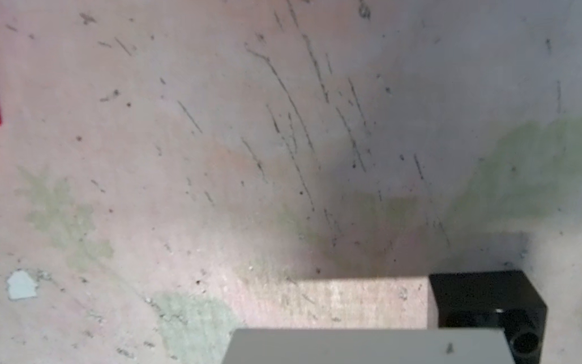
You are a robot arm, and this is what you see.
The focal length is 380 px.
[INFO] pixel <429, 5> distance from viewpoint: 10 cm
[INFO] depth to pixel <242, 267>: 13 cm
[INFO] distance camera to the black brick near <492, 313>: 10 cm
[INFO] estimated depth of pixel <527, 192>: 11 cm
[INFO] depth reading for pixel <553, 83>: 10 cm
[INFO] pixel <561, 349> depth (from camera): 12 cm
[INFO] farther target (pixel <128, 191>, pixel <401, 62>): pixel <128, 191>
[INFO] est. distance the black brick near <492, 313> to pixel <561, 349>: 5 cm
